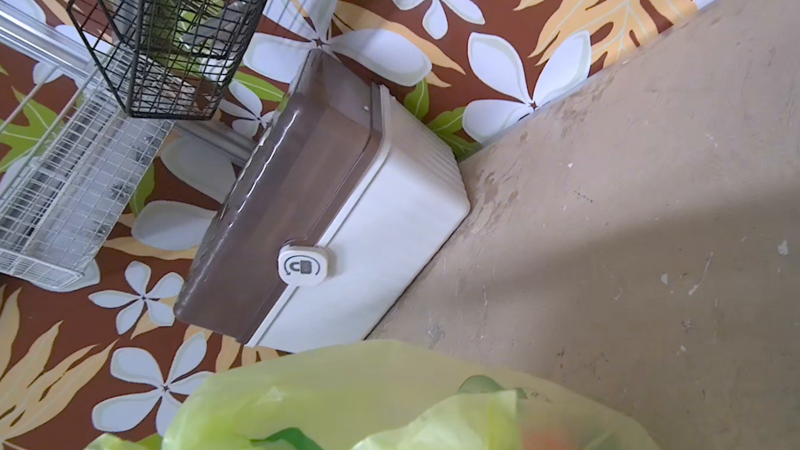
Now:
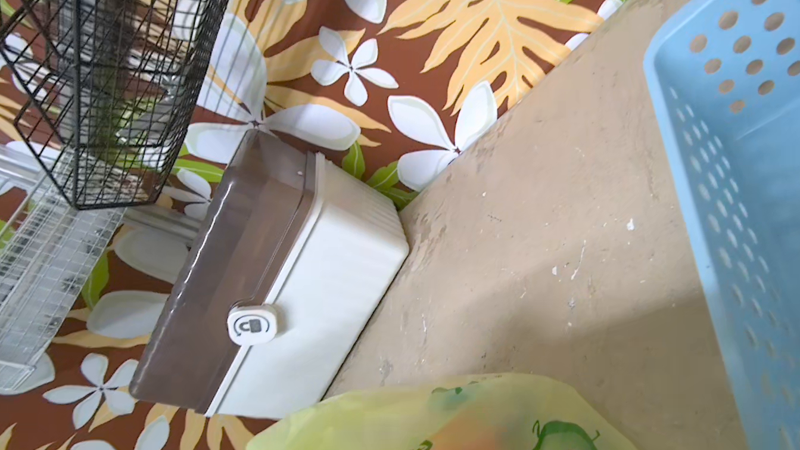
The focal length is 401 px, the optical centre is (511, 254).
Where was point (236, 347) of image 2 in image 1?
[283, 285]
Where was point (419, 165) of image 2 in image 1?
[487, 115]
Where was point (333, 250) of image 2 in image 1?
[392, 199]
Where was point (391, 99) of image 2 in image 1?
[473, 36]
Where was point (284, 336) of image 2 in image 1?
[332, 280]
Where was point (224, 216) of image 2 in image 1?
[283, 145]
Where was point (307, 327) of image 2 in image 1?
[356, 274]
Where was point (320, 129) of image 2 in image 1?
[387, 59]
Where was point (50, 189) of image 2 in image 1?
[101, 84]
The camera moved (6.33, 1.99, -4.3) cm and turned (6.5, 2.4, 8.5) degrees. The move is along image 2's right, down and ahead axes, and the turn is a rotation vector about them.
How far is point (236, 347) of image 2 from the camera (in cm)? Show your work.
Same point in image 1: (283, 285)
Lens distortion: small
Corrected for the turn = (283, 285) rotated by (-6.5, -2.4, -8.5) degrees = (266, 369)
Parallax in x = 266 - 236 = 30 px
Pixels from centre = 266 - 511 = -245 px
Depth = (focal length * move right - pixels from centre * move ahead) / parallax = (401 * 6.33 - (-245) * (-4.3)) / 30 = (2538.33 - 1053.5) / 30 = 1484.83 / 30 = 49.5 cm
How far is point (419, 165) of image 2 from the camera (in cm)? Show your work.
Same point in image 1: (487, 115)
Lens distortion: small, but non-square pixels can throw off triangulation
Estimated depth ≈ 61.8 cm
